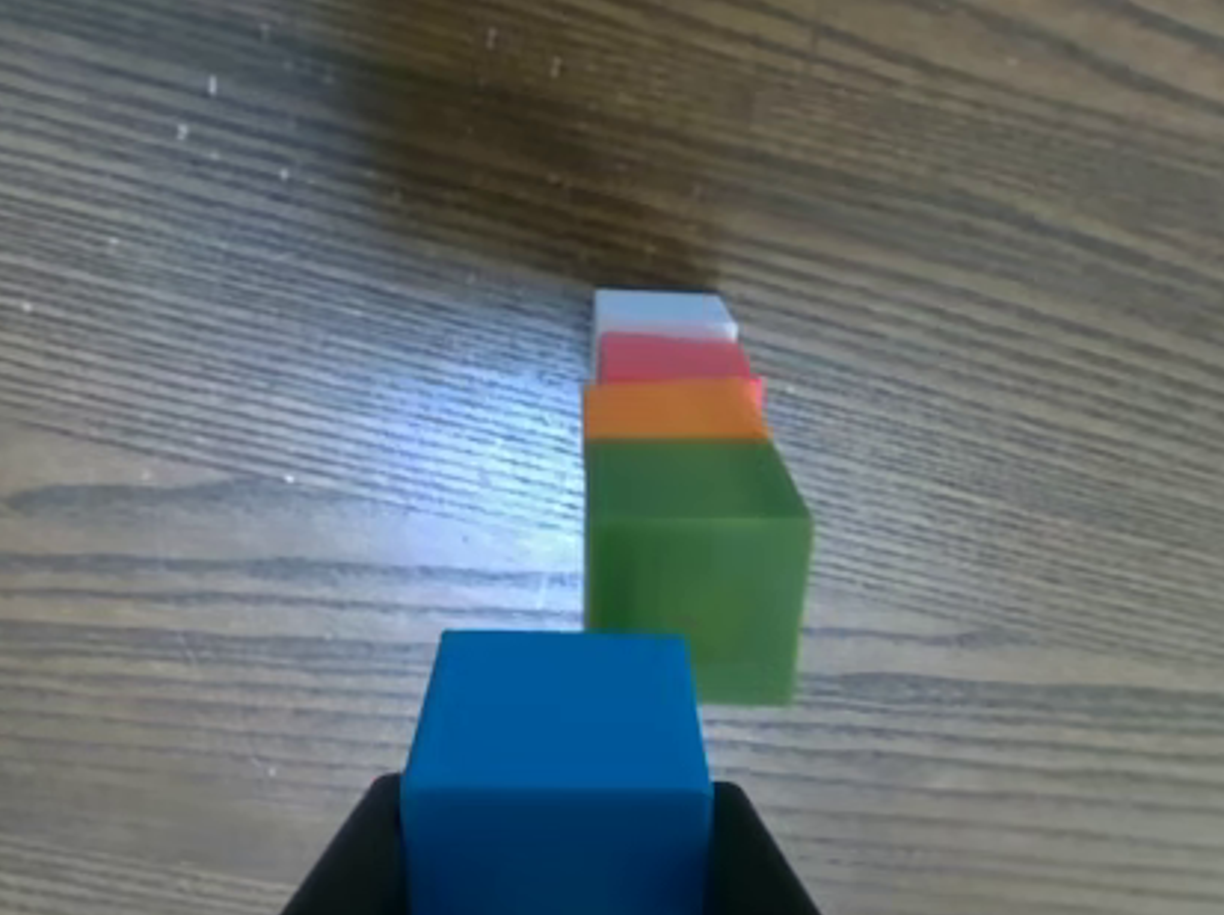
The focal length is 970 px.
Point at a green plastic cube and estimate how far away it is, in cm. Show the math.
Pixel: (694, 590)
Opposite edges: (588, 569), (808, 574)
Span in the image = sqrt((808 - 588)**2 + (574 - 569)**2) = 220 px
Physical span ~ 2.5 cm
Depth = focal length * physical span / span in the image = 970 * 2.5 / 220 = 11.0 cm
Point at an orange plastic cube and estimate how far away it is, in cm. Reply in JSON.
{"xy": [677, 413], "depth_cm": 14.1}
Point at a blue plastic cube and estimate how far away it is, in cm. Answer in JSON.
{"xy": [555, 747], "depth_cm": 8.5}
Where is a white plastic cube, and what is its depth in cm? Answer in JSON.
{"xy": [665, 312], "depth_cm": 18.5}
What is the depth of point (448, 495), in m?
0.22
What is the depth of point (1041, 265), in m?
0.20
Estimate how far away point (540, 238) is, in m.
0.20
